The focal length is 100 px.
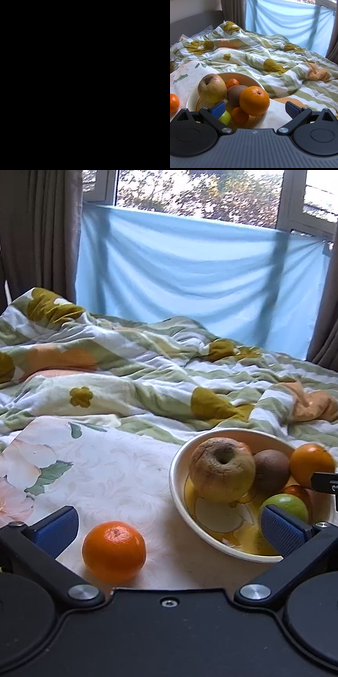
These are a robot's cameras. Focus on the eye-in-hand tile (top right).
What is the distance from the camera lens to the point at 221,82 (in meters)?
0.206

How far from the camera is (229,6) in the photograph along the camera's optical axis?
110.0 centimetres

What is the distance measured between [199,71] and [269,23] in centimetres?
128.4

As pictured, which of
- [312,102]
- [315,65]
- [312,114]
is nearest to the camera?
[312,114]

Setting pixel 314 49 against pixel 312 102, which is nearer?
pixel 312 102

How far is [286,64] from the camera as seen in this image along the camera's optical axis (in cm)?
68.9

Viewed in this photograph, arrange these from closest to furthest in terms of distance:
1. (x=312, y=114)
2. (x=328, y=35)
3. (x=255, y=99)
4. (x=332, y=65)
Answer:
(x=312, y=114) < (x=255, y=99) < (x=332, y=65) < (x=328, y=35)

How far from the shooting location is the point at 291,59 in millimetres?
741

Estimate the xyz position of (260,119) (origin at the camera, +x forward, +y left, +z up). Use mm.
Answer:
(174, -13, -67)

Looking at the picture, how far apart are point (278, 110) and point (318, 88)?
46.1 centimetres

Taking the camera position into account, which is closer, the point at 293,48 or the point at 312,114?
the point at 312,114

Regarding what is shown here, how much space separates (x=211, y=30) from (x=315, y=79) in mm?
1414

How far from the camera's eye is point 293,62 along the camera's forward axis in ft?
2.243

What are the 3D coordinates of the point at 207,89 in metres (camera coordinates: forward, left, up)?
(0.187, 0.099, -0.013)

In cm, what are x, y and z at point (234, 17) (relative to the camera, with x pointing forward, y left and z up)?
(120.0, 29.8, 100.7)

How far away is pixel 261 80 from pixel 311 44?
1039 mm

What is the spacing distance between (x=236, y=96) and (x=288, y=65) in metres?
0.573

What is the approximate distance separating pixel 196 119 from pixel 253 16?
1606 mm

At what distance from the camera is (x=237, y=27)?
904mm

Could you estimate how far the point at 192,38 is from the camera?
0.859m

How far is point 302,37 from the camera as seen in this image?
1054 millimetres

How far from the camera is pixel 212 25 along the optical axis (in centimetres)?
120.6

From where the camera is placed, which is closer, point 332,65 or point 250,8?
point 332,65
